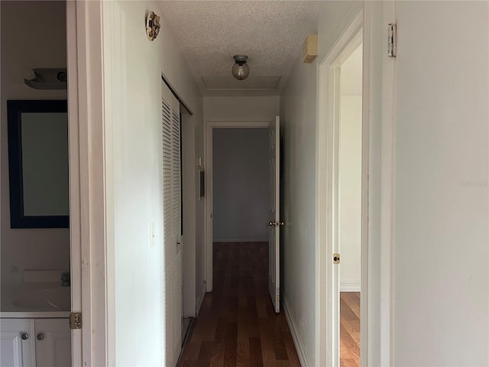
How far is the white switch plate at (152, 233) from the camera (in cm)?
163.4
